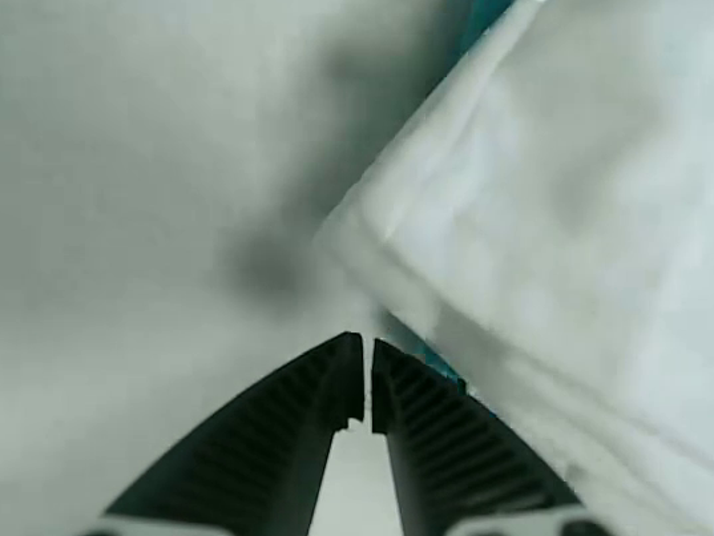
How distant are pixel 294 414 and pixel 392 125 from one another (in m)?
0.071

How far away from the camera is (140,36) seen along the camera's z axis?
0.129 m

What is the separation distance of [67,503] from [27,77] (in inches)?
3.67

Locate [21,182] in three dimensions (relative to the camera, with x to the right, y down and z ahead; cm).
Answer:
(-6.9, -1.8, 13.0)

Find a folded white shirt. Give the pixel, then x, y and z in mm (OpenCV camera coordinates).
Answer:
(622,216), at (70, -14, 153)

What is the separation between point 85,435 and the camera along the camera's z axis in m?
0.139

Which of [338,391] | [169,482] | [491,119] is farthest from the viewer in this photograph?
[491,119]

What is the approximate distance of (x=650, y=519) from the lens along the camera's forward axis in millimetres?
173

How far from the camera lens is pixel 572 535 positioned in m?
0.075

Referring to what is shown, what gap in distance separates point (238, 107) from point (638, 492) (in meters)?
0.150

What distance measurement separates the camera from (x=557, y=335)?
0.154 m

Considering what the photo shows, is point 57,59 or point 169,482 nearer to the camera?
point 169,482

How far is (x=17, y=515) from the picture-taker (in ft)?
0.458

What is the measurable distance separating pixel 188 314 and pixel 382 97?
2.62 inches

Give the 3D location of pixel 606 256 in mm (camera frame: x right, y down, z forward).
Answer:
(66, -3, 155)

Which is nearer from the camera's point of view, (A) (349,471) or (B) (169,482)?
(B) (169,482)

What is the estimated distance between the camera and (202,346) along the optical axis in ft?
0.462

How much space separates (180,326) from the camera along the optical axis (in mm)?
139
